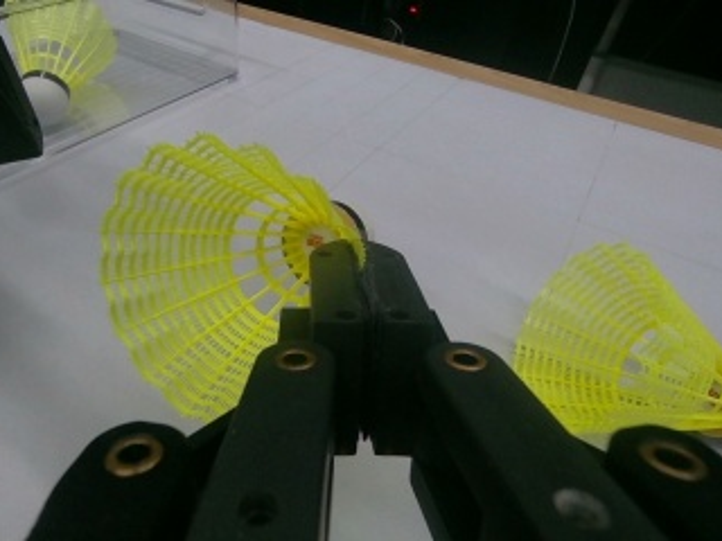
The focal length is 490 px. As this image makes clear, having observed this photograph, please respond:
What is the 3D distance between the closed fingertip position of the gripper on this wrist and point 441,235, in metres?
0.141

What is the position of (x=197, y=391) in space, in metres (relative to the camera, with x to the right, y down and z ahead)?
(-0.043, 0.031, 0.124)

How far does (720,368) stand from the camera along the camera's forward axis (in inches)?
6.23

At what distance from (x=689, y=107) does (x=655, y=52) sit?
0.171 meters

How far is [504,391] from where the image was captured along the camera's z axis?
0.067 meters

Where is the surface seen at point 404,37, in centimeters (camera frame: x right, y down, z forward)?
(15.5, -84.2, 178.6)

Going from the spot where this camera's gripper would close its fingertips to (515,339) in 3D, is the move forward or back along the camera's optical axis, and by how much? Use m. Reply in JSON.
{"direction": "forward", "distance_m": 0.088}

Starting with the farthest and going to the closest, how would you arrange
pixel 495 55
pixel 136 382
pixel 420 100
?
pixel 495 55 → pixel 420 100 → pixel 136 382

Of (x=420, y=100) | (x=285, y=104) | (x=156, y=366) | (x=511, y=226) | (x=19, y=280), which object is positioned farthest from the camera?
(x=420, y=100)

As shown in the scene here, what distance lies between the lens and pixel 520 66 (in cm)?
156.0

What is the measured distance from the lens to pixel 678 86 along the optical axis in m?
1.385

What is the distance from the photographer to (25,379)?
155 millimetres

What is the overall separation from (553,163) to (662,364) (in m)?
0.194

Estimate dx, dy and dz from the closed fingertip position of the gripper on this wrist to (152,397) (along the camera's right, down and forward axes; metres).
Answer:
(-0.067, 0.036, 0.045)

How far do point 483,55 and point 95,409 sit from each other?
5.623 ft

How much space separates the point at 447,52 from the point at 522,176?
1579 millimetres

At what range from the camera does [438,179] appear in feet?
0.934

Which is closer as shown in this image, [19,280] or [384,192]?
[19,280]

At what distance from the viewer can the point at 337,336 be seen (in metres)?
0.079

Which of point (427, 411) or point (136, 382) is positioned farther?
point (136, 382)

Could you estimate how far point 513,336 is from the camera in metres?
0.202

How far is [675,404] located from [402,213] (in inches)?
5.60

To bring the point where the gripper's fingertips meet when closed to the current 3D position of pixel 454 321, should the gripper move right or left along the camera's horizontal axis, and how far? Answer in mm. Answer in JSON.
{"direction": "right", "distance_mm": 40}

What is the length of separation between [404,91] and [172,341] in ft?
0.984

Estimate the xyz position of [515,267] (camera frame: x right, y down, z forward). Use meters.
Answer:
(0.071, -0.002, 0.235)

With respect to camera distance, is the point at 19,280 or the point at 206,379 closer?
the point at 206,379

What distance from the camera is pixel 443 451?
7.1 centimetres
